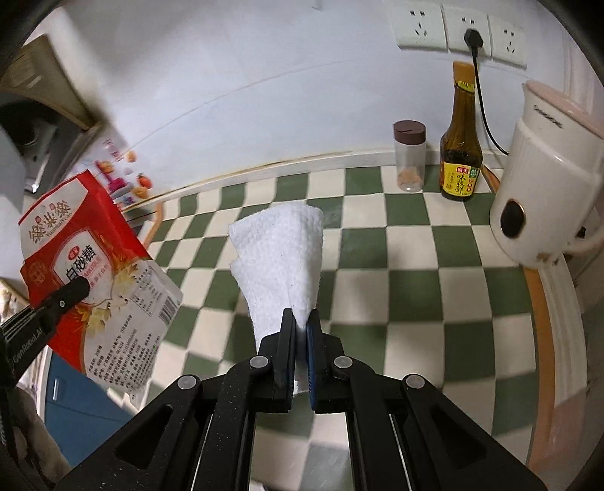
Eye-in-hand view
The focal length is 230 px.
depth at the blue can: no blue can visible
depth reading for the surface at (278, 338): 0.10 meters
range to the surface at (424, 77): 0.27 meters
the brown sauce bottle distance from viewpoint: 0.27 meters
